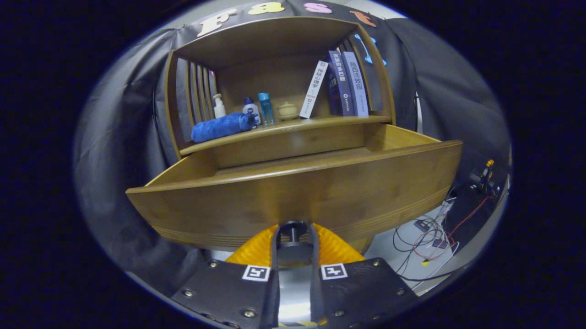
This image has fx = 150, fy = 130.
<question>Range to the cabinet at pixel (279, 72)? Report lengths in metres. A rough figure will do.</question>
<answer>approx. 0.50m</answer>
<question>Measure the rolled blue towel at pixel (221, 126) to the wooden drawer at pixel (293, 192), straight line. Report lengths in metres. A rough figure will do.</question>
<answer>approx. 0.31m</answer>
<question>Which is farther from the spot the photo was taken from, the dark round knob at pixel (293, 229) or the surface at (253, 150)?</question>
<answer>the surface at (253, 150)</answer>
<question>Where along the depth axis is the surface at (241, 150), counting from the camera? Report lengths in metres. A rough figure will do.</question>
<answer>approx. 0.42m</answer>
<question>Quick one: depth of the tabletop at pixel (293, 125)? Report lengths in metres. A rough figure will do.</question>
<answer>approx. 0.29m</answer>
